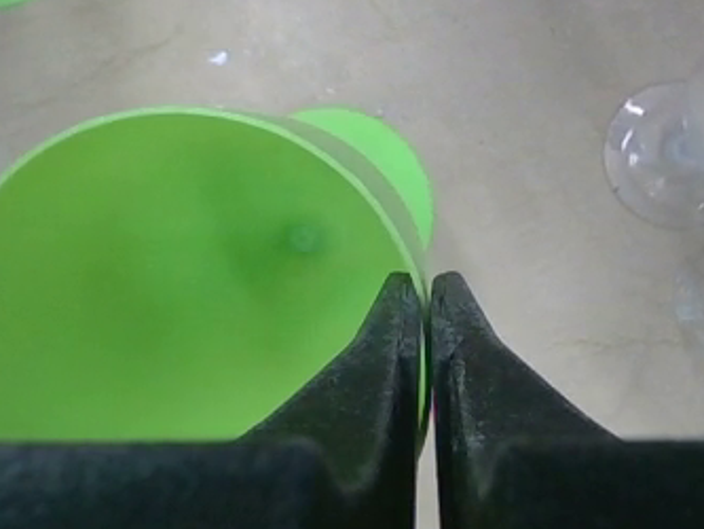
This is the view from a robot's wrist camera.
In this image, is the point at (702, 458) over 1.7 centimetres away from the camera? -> yes
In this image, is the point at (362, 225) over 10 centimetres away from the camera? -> yes
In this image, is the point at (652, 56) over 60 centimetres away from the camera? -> no
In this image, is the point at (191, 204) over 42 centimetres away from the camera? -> no
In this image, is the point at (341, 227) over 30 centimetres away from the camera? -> no
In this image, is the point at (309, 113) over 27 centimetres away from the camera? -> yes
